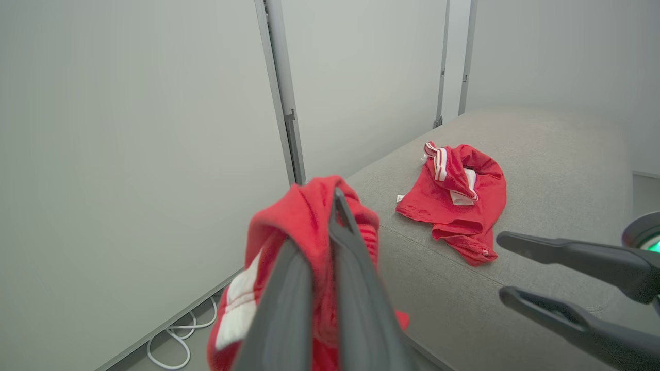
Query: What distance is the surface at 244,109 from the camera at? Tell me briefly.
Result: Approximately 65.1cm.
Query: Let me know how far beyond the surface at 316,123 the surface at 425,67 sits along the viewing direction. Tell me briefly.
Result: 39.7cm behind.
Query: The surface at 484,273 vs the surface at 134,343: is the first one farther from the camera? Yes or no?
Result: no
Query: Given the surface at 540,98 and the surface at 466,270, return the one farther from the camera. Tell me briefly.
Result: Farther: the surface at 540,98
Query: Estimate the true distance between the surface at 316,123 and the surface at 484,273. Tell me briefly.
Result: Just about 63.5cm.
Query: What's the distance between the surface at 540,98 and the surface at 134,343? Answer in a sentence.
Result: It's about 166.7cm.
